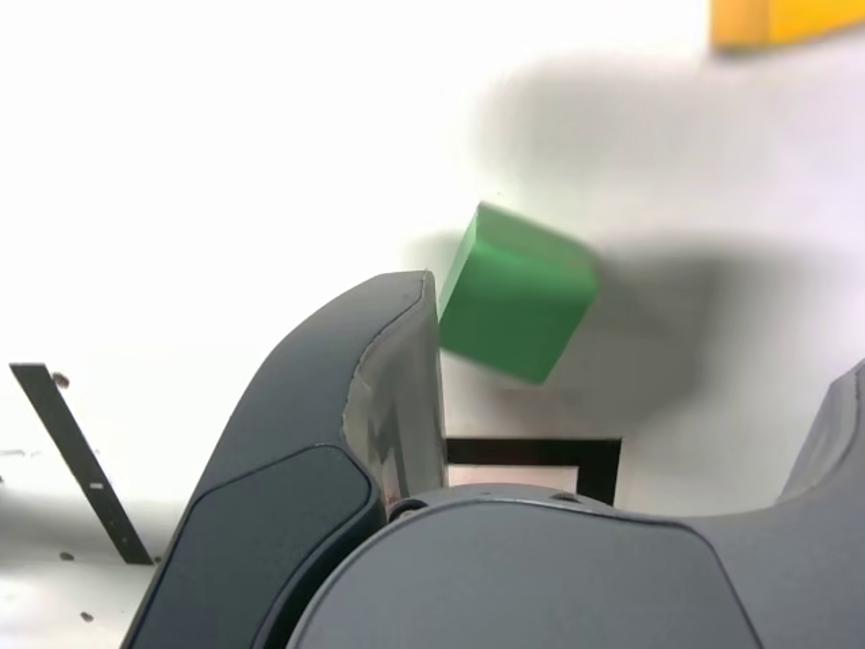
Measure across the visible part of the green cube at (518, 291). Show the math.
Physical size ≈ 5.3 cm
Edge pixels: (488, 366), (545, 228)
Size in pixels = √((545 - 488)² + (366 - 228)²) = 149 px
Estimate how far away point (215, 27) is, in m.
0.17
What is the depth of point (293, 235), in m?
0.20
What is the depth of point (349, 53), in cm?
16.8
